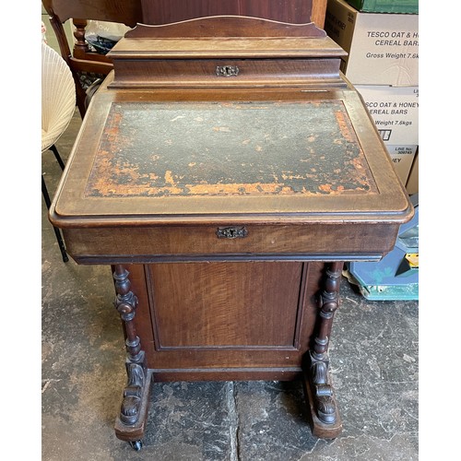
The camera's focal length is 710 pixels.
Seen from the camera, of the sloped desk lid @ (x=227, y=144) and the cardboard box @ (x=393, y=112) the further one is the cardboard box.
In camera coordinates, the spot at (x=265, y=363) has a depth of 1.48 meters.
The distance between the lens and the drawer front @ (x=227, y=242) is 1.12 meters.
